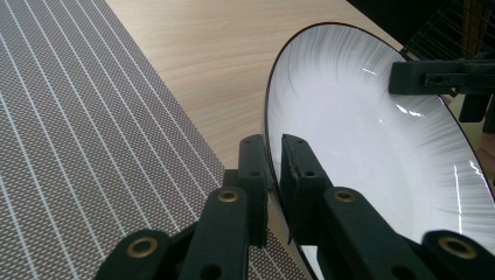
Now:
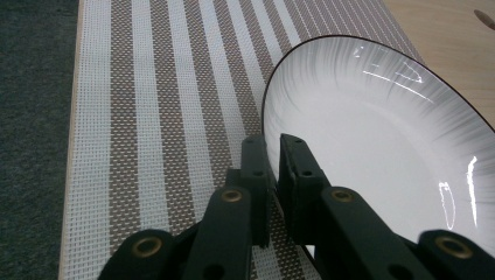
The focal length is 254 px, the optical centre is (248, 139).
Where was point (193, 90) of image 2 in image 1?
out of view
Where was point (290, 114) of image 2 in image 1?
moved
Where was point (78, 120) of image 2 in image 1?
out of view
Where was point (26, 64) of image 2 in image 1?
out of view
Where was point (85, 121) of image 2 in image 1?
out of view
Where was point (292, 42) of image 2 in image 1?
out of view
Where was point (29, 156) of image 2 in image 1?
out of view
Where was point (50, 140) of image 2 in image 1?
out of view
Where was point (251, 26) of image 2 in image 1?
out of view
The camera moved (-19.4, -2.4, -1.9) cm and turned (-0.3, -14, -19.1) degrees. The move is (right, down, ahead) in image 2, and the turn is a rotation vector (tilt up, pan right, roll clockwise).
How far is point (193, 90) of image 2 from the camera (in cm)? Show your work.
Same point in image 1: out of view, so can't triangulate
Estimated depth ~ 14.9 cm
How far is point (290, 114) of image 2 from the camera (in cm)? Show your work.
Same point in image 1: it moved, so can't triangulate
Estimated depth ~ 15.1 cm
